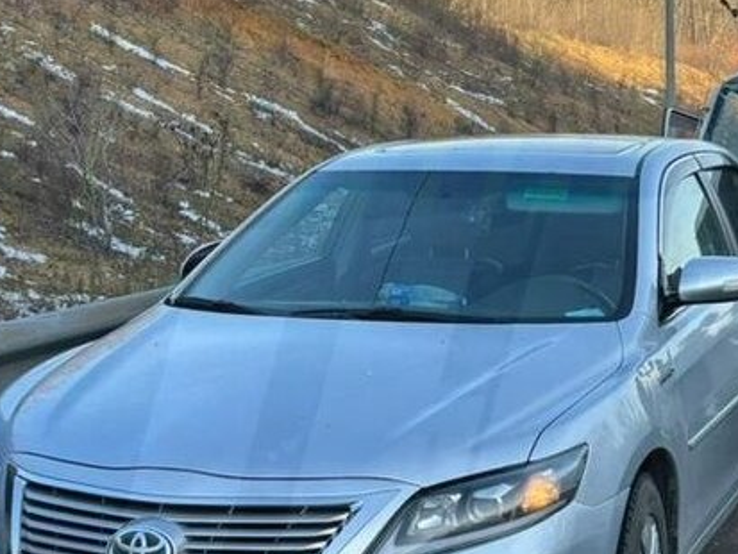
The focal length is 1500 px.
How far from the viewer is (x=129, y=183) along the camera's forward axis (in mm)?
16381

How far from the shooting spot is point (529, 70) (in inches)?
1625

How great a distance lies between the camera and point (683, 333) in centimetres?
483

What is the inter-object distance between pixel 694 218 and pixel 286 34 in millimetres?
25303

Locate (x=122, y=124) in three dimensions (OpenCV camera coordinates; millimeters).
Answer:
(-2972, -1862, 18868)

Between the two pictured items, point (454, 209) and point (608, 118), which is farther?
point (608, 118)

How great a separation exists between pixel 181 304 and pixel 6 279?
21.7 ft

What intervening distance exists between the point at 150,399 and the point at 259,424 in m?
0.40

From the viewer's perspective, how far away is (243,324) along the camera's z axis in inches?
191

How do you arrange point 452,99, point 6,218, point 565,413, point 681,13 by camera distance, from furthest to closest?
point 681,13 → point 452,99 → point 6,218 → point 565,413

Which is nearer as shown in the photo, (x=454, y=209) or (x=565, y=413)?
(x=565, y=413)

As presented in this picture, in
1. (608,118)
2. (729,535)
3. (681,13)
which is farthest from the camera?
(681,13)

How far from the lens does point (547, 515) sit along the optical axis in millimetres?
3753

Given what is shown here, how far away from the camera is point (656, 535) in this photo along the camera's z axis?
4419mm

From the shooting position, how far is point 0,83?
1907 cm

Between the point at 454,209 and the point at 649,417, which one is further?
the point at 454,209

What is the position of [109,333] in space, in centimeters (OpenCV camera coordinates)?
(-90, 20, 540)

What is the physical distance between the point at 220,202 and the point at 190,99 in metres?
5.62

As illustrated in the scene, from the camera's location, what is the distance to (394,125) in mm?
26605

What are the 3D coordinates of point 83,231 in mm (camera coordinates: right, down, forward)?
(-2534, -404, 13883)

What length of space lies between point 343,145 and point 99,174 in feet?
29.3

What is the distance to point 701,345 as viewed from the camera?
497 centimetres

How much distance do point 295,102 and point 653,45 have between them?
125 ft
